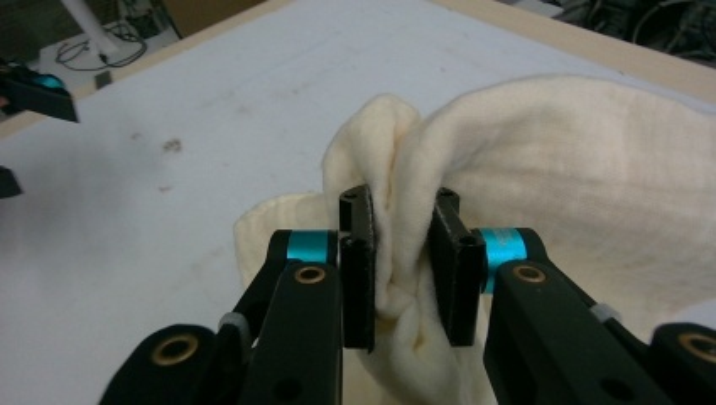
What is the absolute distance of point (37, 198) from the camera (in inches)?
12.70

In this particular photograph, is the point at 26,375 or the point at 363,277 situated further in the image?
the point at 26,375

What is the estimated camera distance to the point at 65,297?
250mm

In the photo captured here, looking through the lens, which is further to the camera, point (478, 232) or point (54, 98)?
point (54, 98)

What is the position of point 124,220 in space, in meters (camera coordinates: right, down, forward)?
(-0.184, 0.014, 0.288)

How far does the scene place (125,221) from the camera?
11.29 inches

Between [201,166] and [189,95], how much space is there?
0.405 feet

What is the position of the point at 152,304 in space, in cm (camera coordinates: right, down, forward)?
(-13.2, 6.6, 23.5)

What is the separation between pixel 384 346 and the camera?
0.094 meters

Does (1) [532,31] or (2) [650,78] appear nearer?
(2) [650,78]

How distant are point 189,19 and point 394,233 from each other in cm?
155.6

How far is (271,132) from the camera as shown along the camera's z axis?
33.0 cm

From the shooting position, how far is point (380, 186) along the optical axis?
11.8 cm

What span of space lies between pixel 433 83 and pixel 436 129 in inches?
9.65

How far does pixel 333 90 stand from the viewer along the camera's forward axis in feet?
1.166

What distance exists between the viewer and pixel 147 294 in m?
0.241

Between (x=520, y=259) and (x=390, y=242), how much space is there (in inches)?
1.40

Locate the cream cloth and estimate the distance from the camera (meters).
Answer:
[541,159], 0.125 meters
